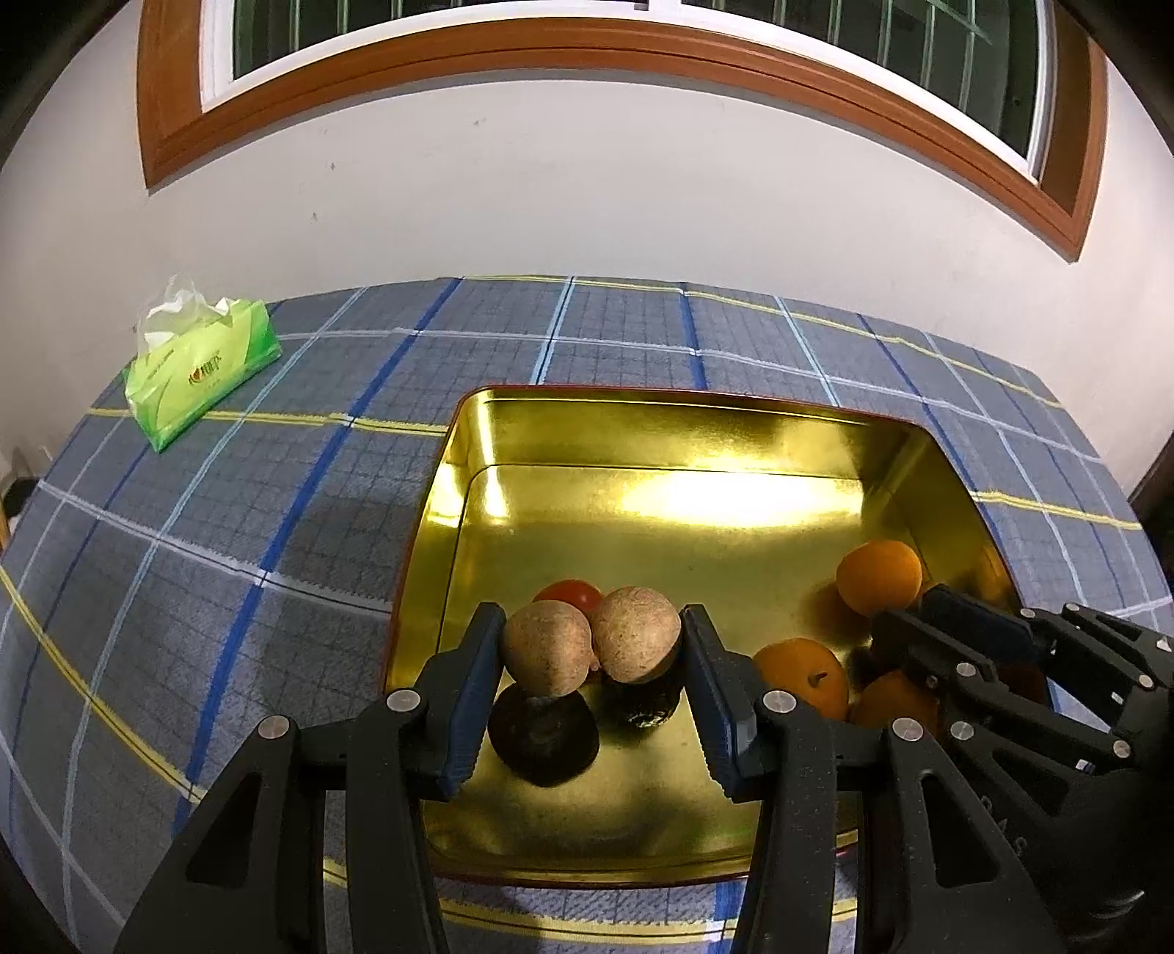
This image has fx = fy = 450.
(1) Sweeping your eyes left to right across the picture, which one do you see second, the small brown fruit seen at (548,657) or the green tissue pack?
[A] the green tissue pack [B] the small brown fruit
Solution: [B]
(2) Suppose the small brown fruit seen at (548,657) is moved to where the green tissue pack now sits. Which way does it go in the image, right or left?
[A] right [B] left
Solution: [B]
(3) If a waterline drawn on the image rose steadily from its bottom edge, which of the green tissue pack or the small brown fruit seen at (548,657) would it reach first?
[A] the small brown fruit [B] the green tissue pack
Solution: [A]
